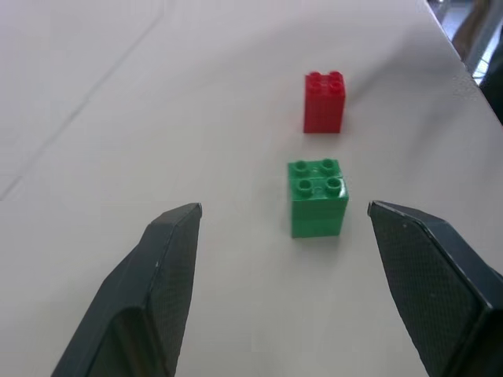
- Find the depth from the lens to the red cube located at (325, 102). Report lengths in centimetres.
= 23.4
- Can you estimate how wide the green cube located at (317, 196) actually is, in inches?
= 1.3
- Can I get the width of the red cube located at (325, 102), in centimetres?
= 3.0
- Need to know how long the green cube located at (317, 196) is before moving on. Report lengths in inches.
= 1.8
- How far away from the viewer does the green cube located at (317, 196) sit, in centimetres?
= 17.0
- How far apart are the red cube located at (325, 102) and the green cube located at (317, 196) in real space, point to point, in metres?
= 0.097
